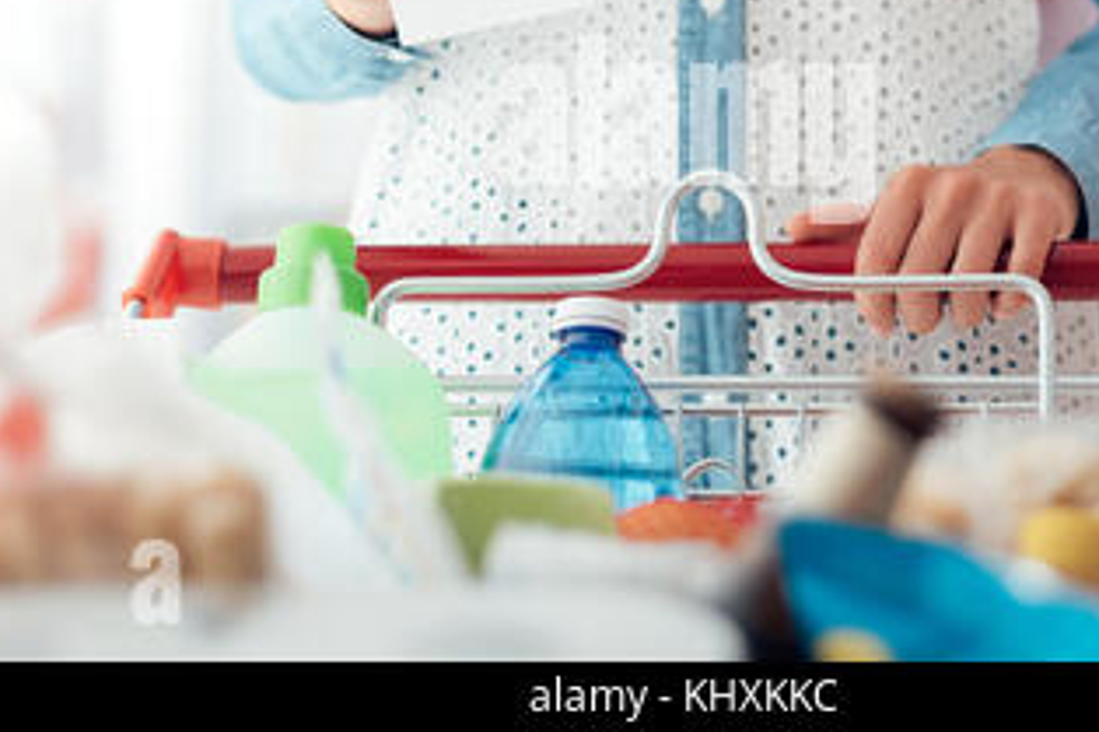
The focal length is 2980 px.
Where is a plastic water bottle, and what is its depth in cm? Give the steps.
Position in the image: (589, 415)
Edges: (558, 309), (624, 509)
Apparent size = √((624 - 558)² + (509 - 309)²) = 211 px
Actual size ≈ 8.3 cm
Distance from the camera = focal length · actual size / apparent size = 2980 · 8.3 / 211 = 117.2 cm
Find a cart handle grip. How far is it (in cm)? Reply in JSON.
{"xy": [743, 281], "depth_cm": 132.5}
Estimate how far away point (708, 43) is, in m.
1.58
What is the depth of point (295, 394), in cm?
99.4
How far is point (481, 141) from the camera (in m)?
1.60
